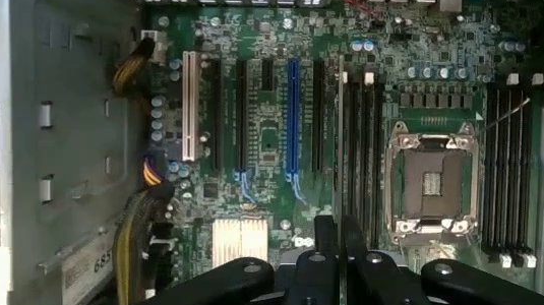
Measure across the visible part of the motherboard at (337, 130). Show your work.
Real span ≈ 31.8 cm
Edges: (150, 128), (537, 134)
Span in the image = √((537 − 150)² + (134 − 128)²) = 387 px
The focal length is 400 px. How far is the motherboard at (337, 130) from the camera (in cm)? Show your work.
Depth = focal length × real span ÷ span in the image = 400 × 31.8 ÷ 387 = 32.9 cm
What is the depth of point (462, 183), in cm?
33.2
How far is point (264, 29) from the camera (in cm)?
32.6
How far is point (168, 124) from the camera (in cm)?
32.6
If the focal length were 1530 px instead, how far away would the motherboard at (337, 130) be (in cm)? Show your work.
Depth = focal length × real span ÷ span in the image = 1530 × 31.8 ÷ 387 = 125.7 cm
